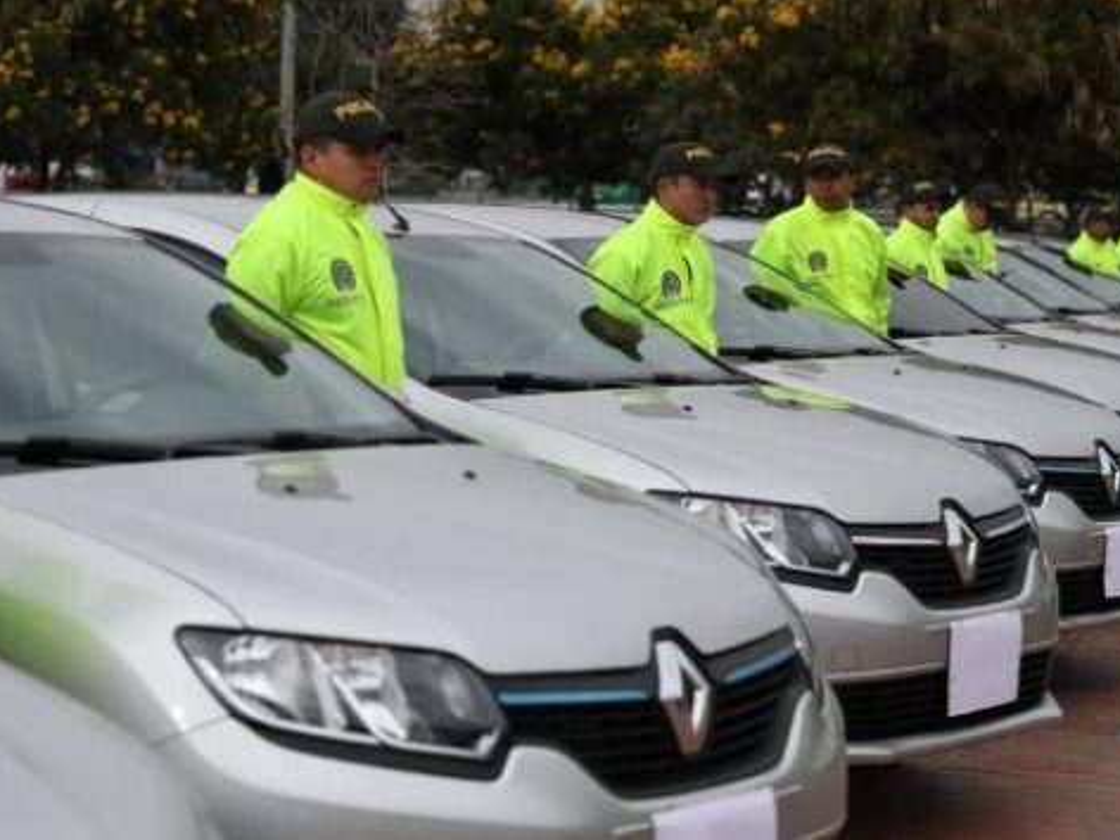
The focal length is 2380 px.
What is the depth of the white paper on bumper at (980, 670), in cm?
577.0
